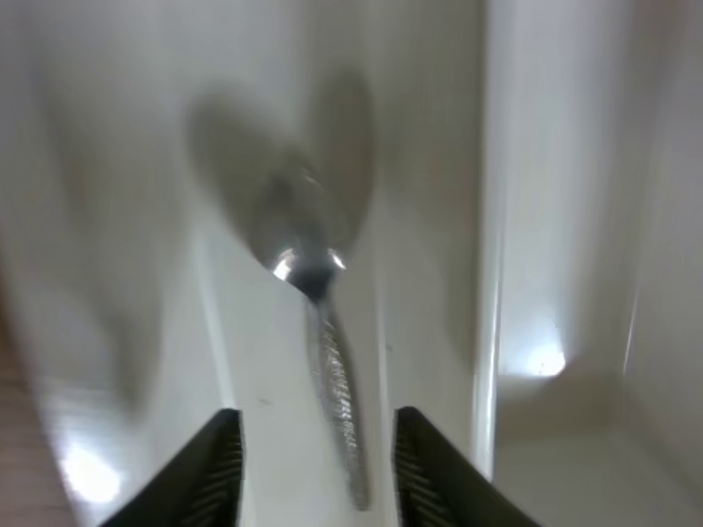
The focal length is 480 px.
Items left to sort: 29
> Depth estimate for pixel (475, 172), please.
0.137 m
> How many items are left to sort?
29 items
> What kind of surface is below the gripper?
A white, shiny tray
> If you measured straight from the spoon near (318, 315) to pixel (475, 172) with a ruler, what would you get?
0.063 m
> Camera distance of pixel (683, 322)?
0.142 m
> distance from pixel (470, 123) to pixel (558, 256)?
0.052 m
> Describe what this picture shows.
A metal spoon with a patterned handle lies in a white compartmented tray, with two black ridged gripper fingers at the bottom edge.
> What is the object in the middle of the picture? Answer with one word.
Spoon
